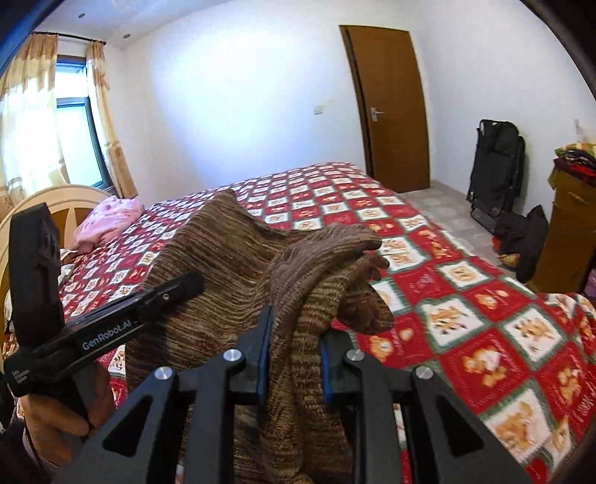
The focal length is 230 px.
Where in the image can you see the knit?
(231, 268)

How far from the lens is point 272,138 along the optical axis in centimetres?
213.4

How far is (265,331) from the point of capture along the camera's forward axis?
0.092 metres

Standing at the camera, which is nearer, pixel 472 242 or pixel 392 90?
pixel 472 242

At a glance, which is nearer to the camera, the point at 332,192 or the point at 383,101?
the point at 332,192

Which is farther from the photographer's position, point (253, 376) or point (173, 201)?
point (173, 201)

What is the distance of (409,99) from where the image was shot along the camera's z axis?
1.881 m

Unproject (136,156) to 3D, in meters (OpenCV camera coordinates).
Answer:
(-1.665, -1.049, 1.865)

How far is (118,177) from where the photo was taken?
5.040 ft

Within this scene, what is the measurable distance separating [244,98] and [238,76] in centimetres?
27.7

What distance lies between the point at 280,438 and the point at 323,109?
2.534 m

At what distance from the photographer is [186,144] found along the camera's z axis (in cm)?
203.7

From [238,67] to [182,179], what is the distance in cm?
136.1

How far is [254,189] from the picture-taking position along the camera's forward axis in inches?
47.16

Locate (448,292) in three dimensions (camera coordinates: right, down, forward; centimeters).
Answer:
(25.0, 6.1, 29.8)

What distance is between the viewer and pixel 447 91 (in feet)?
4.909

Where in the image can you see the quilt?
(484, 328)

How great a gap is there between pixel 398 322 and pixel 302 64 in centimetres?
252.2

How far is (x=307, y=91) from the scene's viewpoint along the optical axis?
6.274ft
